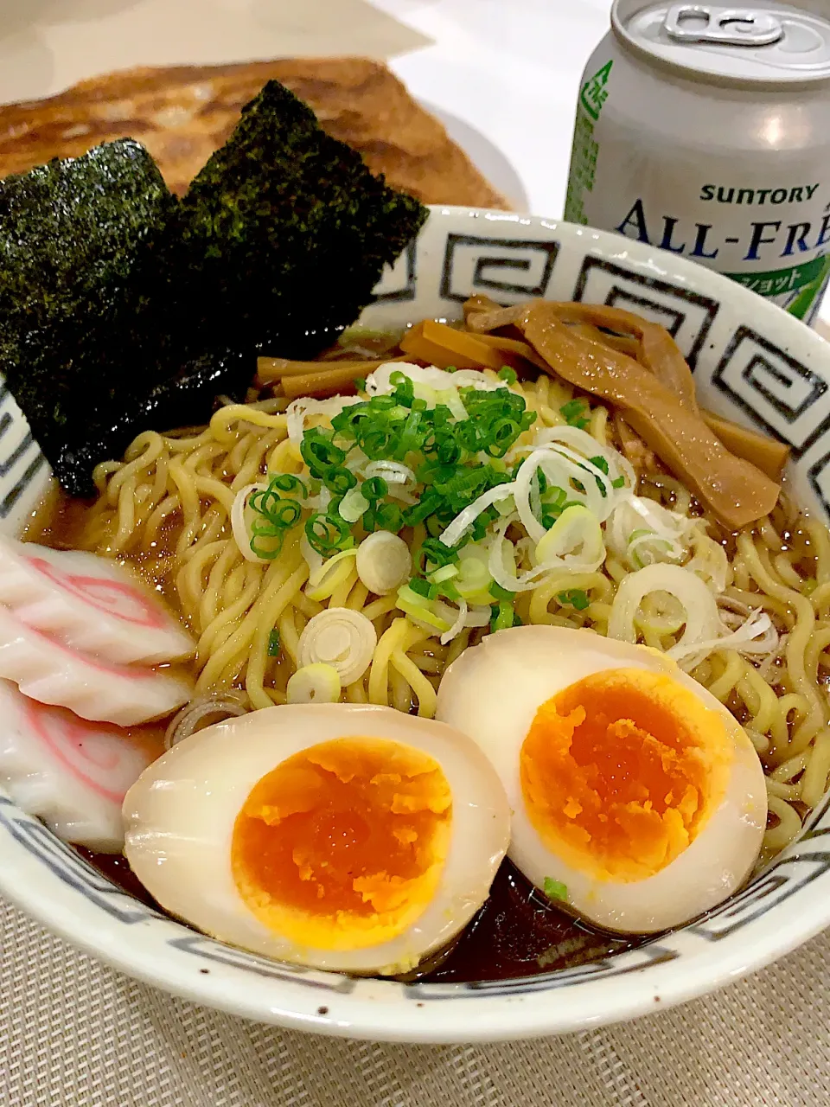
Looking through the camera, the soft-boiled egg half at (323, 834) is about 6.8 inches away.
In this image, the depth of the orange egg yolk at (344, 841) is roughly 6.8 inches.
The soft-boiled egg half at (323, 834) has a width of 1.5 inches.
Measured from the camera, the farther of the white egg white at (224, 783) and the nori seaweed sheet at (290, 229) is the nori seaweed sheet.
Between the nori seaweed sheet at (290, 229) and the white egg white at (224, 783), the distance is 4.6 inches.
